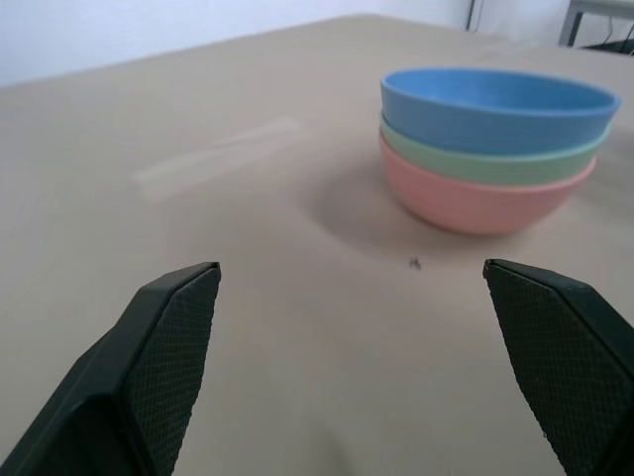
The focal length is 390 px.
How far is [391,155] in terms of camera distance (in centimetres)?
24.5

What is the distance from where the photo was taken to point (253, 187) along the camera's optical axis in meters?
0.311

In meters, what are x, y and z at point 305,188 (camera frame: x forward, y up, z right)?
(0.306, 0.040, -0.009)

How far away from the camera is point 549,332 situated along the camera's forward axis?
0.247 ft

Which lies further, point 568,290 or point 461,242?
point 461,242

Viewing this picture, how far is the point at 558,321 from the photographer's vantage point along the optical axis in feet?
0.238

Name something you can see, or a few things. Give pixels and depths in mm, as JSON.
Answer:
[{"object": "pink bowl", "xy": [475, 203], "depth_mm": 222}, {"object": "green bowl", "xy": [484, 165], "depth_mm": 206}]

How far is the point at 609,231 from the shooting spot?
0.254m

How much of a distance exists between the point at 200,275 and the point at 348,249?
16.2 cm

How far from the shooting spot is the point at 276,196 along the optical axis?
29.9 centimetres

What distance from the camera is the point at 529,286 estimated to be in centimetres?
8.2

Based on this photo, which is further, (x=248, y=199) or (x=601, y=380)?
(x=248, y=199)

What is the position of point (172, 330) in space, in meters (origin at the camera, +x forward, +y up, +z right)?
(0.072, -0.017, -0.026)

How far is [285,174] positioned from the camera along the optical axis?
32.6cm

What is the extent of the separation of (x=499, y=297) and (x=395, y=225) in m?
0.171

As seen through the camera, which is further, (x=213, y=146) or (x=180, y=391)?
(x=213, y=146)

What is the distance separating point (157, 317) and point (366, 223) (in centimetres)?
21.0

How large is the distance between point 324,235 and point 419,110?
0.097 metres
